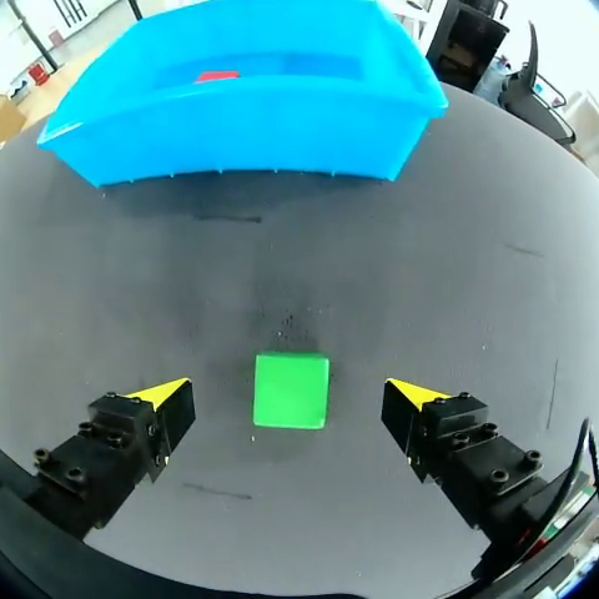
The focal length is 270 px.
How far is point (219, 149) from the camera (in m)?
0.12
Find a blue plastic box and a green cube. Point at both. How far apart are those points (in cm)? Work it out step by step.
Blue plastic box: at (323, 87), depth ≈ 8.1 cm
Green cube: at (291, 383), depth ≈ 9.6 cm
Offset in the image plane ≈ 11.6 cm
Depth offset = 9.6 − 8.1 = 1.5 cm
Distance = √(offset in the image plane² + depth offset²) = √(11.6² + 1.5²) = 11.7 cm
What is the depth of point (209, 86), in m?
0.08
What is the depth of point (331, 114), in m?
0.10
